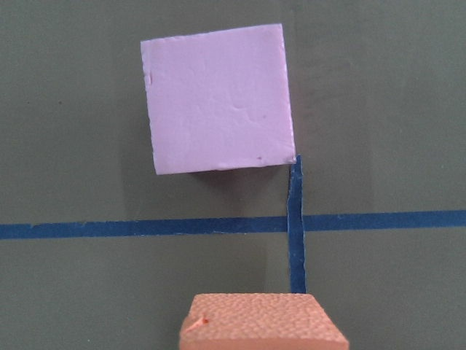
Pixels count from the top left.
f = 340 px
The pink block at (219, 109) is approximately 60 millimeters in width.
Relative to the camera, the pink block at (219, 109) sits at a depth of 143 millimeters.
